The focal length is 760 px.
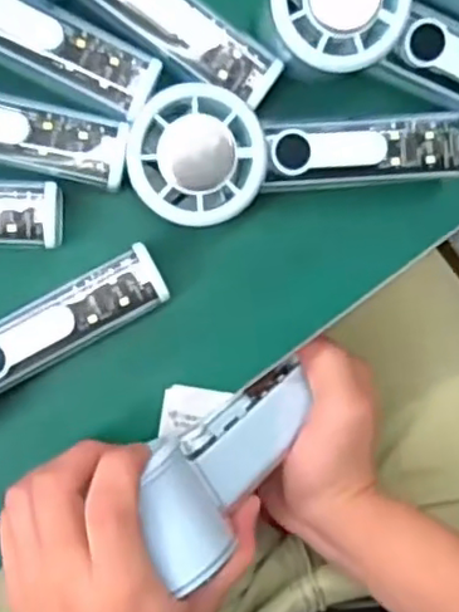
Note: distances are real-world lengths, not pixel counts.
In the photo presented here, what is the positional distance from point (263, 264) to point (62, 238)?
0.100 m

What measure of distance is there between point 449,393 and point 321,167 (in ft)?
0.764

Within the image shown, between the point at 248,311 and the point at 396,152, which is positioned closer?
the point at 396,152

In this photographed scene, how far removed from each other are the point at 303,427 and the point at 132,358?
0.096 metres

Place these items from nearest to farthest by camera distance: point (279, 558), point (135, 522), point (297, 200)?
point (135, 522) < point (297, 200) < point (279, 558)

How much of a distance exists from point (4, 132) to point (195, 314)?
12.2 centimetres

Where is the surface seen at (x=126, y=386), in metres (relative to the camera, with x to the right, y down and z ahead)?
(-0.052, 0.040, 0.377)

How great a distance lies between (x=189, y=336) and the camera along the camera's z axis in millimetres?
373

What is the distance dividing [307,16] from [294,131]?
0.046 metres

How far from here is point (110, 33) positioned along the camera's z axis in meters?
0.336

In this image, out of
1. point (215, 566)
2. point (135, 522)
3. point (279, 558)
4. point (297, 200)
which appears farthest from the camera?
point (279, 558)

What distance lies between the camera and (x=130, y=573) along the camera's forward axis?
0.302 m

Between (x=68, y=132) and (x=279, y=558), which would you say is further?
(x=279, y=558)

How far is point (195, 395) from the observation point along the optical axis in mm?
385

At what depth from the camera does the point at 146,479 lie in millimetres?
320

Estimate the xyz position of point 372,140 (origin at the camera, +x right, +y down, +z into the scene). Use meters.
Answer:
(0.062, -0.072, 0.336)

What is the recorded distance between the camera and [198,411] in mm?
384

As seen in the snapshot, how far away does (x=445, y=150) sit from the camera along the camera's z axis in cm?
34.7

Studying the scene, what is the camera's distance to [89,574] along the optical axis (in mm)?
308

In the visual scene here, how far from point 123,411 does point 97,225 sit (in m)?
0.095

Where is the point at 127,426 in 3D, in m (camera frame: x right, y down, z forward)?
(-0.052, 0.062, 0.387)

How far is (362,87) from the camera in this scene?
363 millimetres

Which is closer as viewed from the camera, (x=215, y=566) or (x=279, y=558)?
(x=215, y=566)
